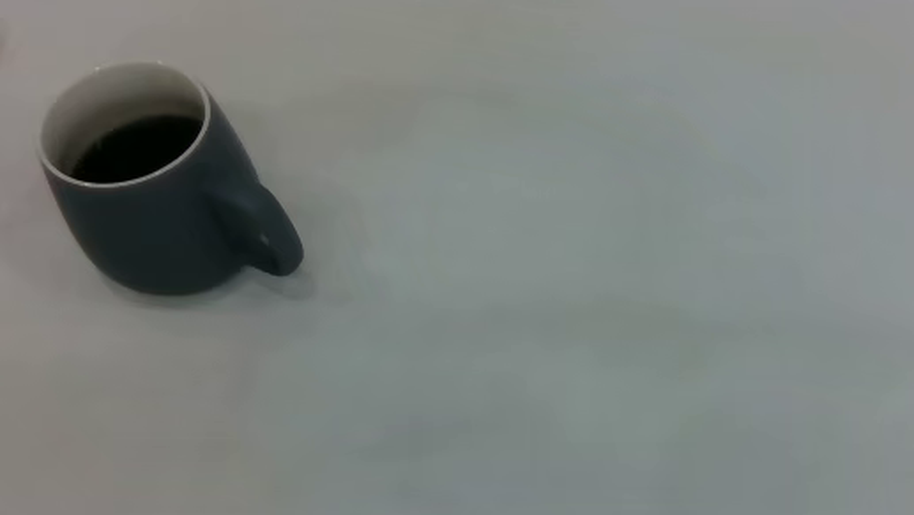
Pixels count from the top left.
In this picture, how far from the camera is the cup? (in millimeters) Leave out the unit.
503

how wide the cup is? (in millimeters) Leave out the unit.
95

